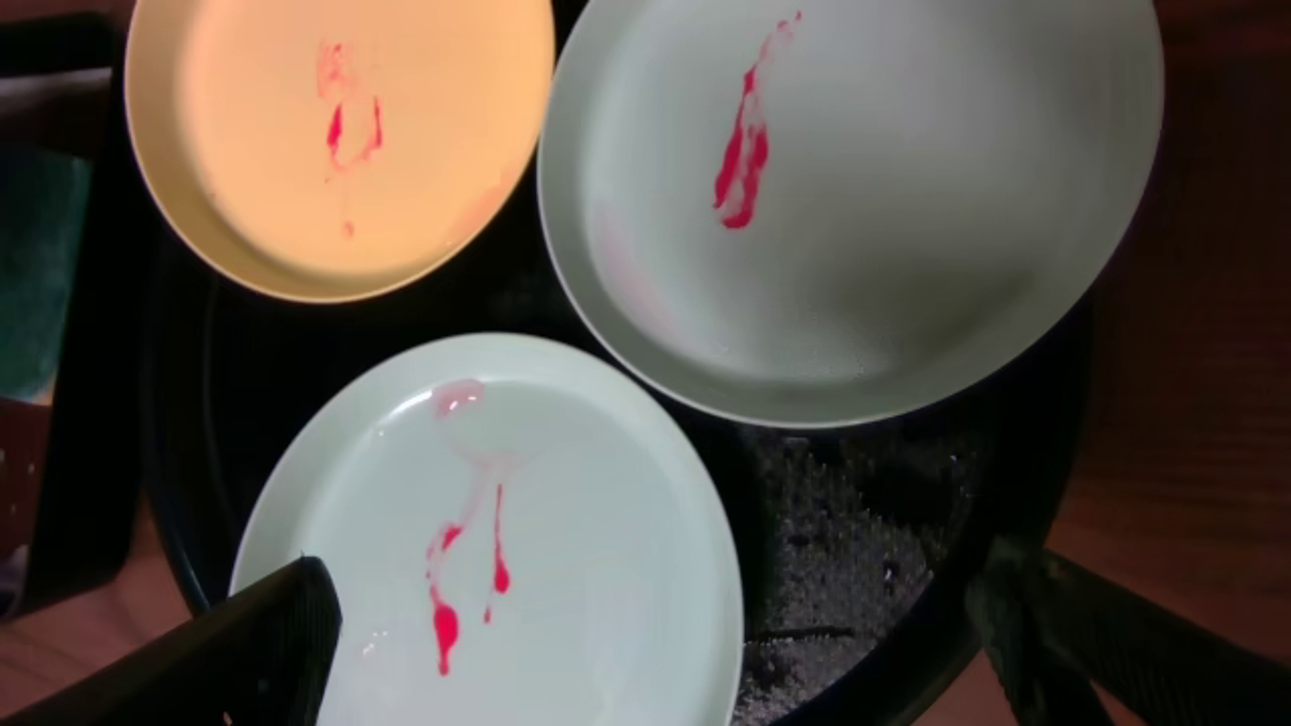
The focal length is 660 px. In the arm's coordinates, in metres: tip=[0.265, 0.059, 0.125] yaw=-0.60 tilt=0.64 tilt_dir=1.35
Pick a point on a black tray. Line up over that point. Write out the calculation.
Black tray: at (872, 505)
Spot straight below the gripper: (735, 533)
Offset right in the image ≈ 0.042 m
Offset up in the image ≈ 0.008 m
Image right, in the arm's axes = (cos(yaw), sin(yaw)) = (cos(-0.60), sin(-0.60)) = (0.825, -0.565)
Image up, in the arm's axes = (-sin(yaw), cos(yaw)) = (0.565, 0.825)
Move = offset right × image right + offset up × image up = 0.042 × (0.825, -0.565) + 0.008 × (0.565, 0.825) = (0.039, -0.017) m
Target = tip + move = (0.265, 0.059) + (0.039, -0.017) = (0.304, 0.042) m
Length of the move = √(0.039² + (-0.017)²) = 0.043 m
Lined up before the move (within 0.02 m)? 0.043 ≥ 0.02, so no
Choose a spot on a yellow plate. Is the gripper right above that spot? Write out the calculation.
Yellow plate: at (333, 117)
Spot straight below the gripper: (735, 533)
Offset right in the image ≈ -0.158 m
Offset up in the image ≈ 0.157 m
Image right, in the arm's axes = (cos(yaw), sin(yaw)) = (cos(-0.60), sin(-0.60)) = (0.825, -0.565)
Image up, in the arm's axes = (-sin(yaw), cos(yaw)) = (0.565, 0.825)
Move = offset right × image right + offset up × image up = -0.158 × (0.825, -0.565) + 0.157 × (0.565, 0.825) = (-0.042, 0.219) m
Target = tip + move = (0.265, 0.059) + (-0.042, 0.219) = (0.223, 0.278) m
Length of the move = √((-0.042)² + 0.219²) = 0.223 m
Lined up (within 0.02 m)? 0.223 ≥ 0.02, so no
